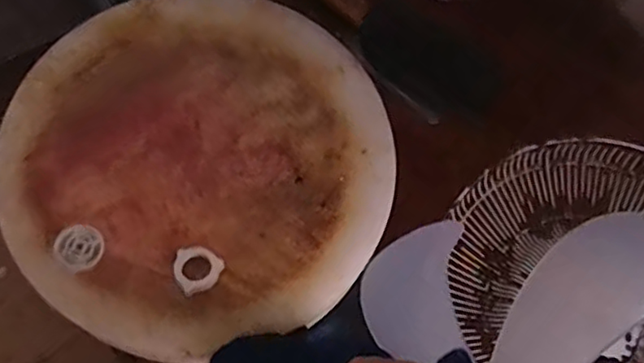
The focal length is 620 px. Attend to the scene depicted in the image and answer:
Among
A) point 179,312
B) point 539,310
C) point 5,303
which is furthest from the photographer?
point 5,303

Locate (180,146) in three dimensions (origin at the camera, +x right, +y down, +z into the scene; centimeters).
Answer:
(-15.4, -3.9, 68.1)

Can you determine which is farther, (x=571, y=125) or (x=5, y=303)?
(x=5, y=303)

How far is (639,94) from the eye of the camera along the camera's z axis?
83.3cm

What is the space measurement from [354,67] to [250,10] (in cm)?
14.3

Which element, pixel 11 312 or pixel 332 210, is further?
pixel 11 312

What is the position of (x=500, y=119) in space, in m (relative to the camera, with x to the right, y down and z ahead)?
(0.236, -0.082, 0.825)

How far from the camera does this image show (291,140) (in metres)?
0.69

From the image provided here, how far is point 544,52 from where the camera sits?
0.81 meters

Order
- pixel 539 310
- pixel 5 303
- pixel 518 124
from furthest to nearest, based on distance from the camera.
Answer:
pixel 5 303 → pixel 518 124 → pixel 539 310

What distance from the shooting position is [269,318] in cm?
61.7

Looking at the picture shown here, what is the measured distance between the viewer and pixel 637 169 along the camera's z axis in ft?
2.54

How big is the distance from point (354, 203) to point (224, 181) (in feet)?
0.47

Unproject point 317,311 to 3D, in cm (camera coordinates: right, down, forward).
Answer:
(-0.4, 13.0, 62.7)

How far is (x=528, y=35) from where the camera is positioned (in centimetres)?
81.0

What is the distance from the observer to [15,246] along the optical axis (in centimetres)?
61.0

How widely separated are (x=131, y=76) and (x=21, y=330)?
0.85 m

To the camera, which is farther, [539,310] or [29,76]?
[29,76]

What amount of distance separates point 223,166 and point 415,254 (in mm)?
228

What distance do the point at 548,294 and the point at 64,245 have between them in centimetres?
43.8

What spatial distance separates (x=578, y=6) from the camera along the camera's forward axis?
31.47 inches

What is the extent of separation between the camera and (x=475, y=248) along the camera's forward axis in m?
0.74

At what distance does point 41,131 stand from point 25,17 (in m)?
0.87
